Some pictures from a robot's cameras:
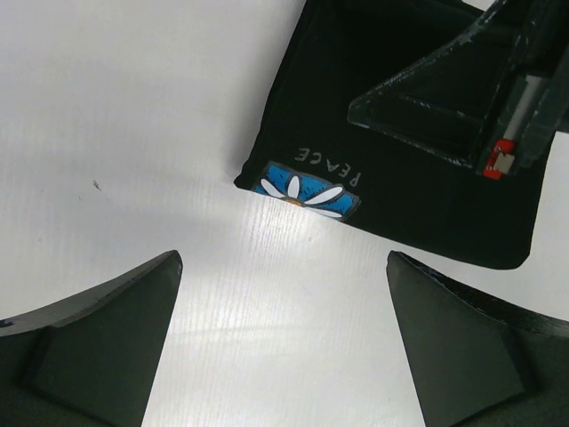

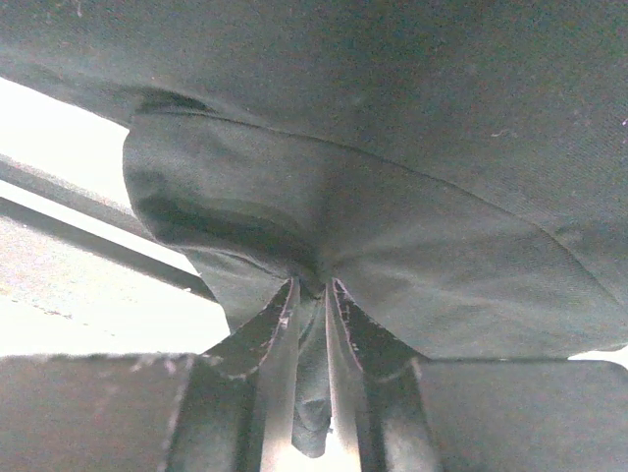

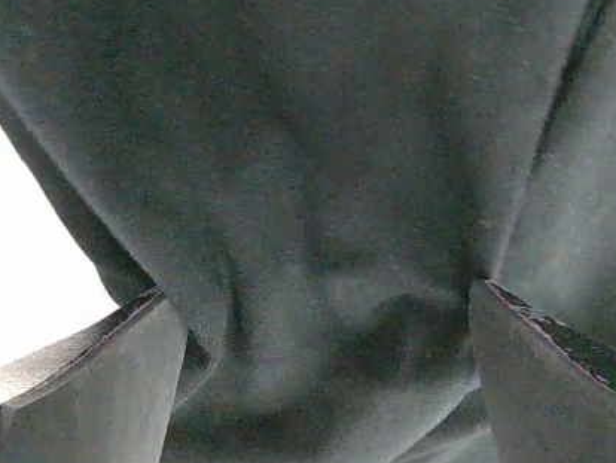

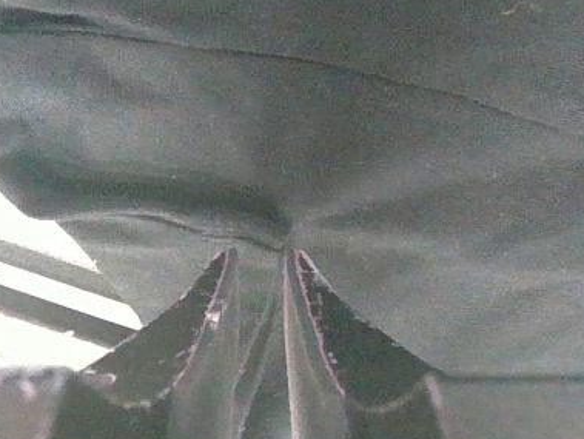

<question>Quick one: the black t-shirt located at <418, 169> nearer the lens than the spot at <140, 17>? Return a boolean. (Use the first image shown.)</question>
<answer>false</answer>
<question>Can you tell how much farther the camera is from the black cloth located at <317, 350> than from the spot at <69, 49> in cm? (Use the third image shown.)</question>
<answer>6 centimeters</answer>
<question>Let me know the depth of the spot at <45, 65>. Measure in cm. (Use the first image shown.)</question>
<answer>22 centimeters</answer>
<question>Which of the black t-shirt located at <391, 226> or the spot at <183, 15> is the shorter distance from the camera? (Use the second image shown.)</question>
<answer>the spot at <183, 15></answer>
